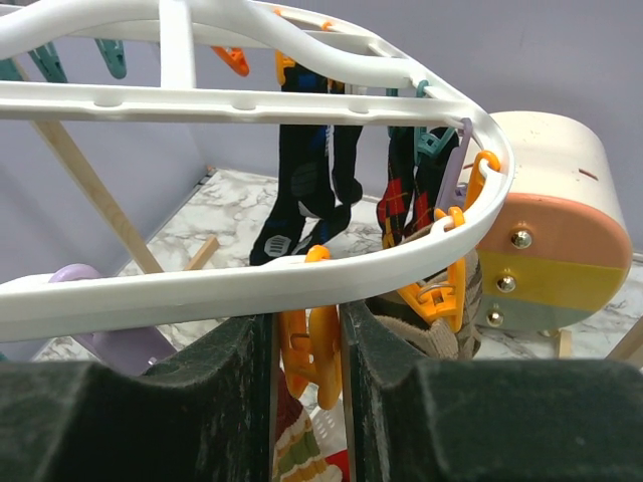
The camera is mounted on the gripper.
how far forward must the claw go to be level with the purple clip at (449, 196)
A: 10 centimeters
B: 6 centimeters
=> A
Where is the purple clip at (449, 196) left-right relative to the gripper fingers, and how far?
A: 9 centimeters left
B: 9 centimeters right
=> B
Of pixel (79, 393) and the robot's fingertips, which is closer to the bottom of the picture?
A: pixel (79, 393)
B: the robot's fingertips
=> A
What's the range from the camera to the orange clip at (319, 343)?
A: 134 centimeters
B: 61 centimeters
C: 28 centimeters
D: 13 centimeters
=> D
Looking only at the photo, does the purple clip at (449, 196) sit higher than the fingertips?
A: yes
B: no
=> A
